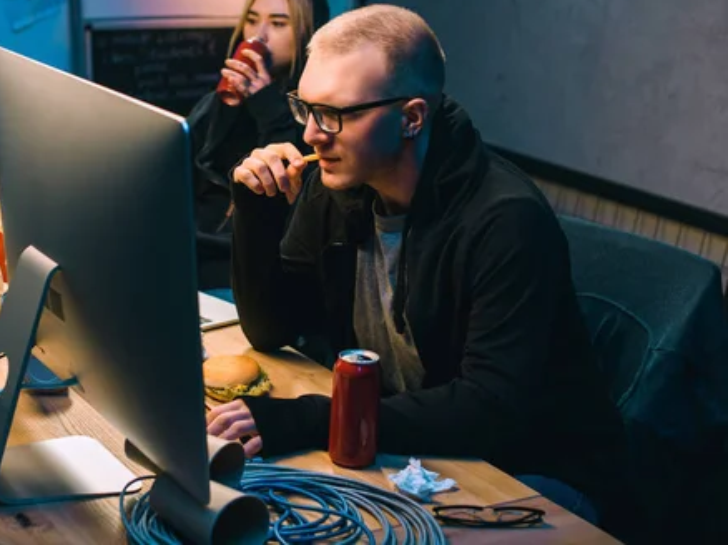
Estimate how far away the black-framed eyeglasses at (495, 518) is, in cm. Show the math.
Endpoints: (433, 515), (545, 515)
Physical size ~ 13.1 cm
Apparent size = 545 - 433 = 112 px
Focal length ~ 1180 px
Distance from the camera = focal length * physical size / apparent size = 1180 * 13.1 / 112 = 138.0 cm
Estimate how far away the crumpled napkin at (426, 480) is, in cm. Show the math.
Endpoints: (388, 476), (457, 486)
Physical size ~ 8.6 cm
Apparent size = sqrt((457 - 388)**2 + (486 - 476)**2) = 70 px
Distance from the camera = focal length * physical size / apparent size = 1180 * 8.6 / 70 = 145.0 cm
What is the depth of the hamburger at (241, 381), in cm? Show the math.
Endpoints: (203, 379), (270, 380)
Physical size ~ 9.8 cm
Apparent size = sqrt((270 - 203)**2 + (380 - 379)**2) = 67 px
Distance from the camera = focal length * physical size / apparent size = 1180 * 9.8 / 67 = 172.6 cm
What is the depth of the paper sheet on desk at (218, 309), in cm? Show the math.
Endpoints: (199, 311), (237, 312)
Physical size ~ 6.9 cm
Apparent size = sqrt((237 - 199)**2 + (312 - 311)**2) = 38 px
Distance from the camera = focal length * physical size / apparent size = 1180 * 6.9 / 38 = 214.3 cm
